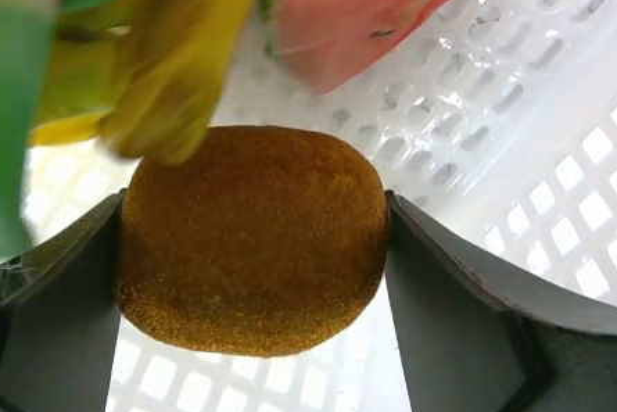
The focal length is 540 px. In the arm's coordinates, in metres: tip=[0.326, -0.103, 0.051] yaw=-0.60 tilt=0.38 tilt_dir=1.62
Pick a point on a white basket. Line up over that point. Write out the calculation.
White basket: at (541, 114)
Where the gripper would land: (256, 205)
Gap right in the picture ≈ 0.074 m
Gap up in the picture ≈ 0.021 m
Picture right, in the arm's axes = (cos(yaw), sin(yaw)) = (cos(-0.60), sin(-0.60)) = (0.825, -0.565)
Picture up, in the arm's axes = (-sin(yaw), cos(yaw)) = (0.565, 0.825)
Move = gap right · picture right + gap up · picture up = 0.074 · (0.825, -0.565) + 0.021 · (0.565, 0.825) = (0.073, -0.024) m
Target = tip + move = (0.326, -0.103) + (0.073, -0.024) = (0.399, -0.127) m
Distance to move = √(0.073² + (-0.024)²) = 0.077 m
Lined up before moving (within 0.02 m)? 0.077 ≥ 0.02, so no
